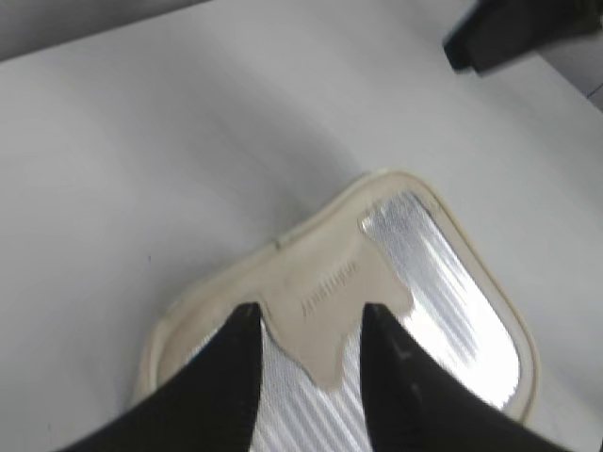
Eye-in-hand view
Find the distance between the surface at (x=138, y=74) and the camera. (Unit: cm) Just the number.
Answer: 40.5
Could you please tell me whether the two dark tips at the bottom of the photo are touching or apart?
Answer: They are apart.
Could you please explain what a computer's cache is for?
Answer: A cache keeps frequently used data close at hand so that it can be reached more quickly.
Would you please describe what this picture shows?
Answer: A beige-rimmed object with rounded corners and silvery-grey panels rests on a plain grey surface, with dark, blurry shapes at the edges of the view.
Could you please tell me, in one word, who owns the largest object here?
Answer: Unknown
